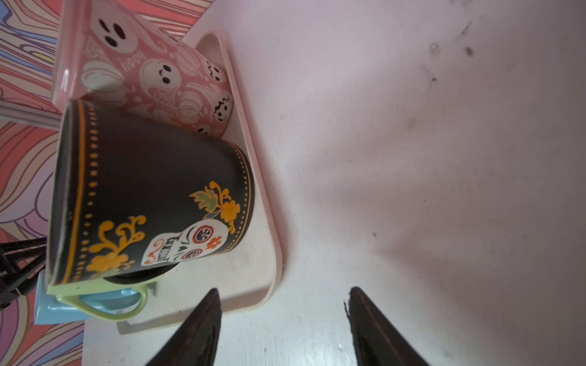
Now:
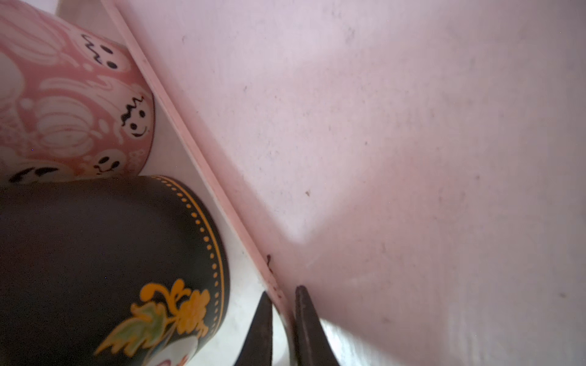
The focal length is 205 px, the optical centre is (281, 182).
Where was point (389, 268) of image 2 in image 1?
[448, 305]
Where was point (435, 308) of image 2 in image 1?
[494, 348]
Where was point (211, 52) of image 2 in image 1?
[304, 128]
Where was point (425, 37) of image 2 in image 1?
[470, 131]
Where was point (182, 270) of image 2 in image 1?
moved
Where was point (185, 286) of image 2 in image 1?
moved
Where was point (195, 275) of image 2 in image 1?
moved
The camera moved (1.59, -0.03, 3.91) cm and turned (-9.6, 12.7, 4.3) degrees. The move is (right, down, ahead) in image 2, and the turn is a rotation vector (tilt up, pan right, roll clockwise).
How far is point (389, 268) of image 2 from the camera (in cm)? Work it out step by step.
Same point in image 1: (448, 305)
Lens distortion: small, but non-square pixels can throw off triangulation
Depth ≈ 7.8 cm
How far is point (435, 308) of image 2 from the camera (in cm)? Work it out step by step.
Same point in image 1: (494, 348)
Lens distortion: small, but non-square pixels can throw off triangulation
Depth ≈ 7.2 cm
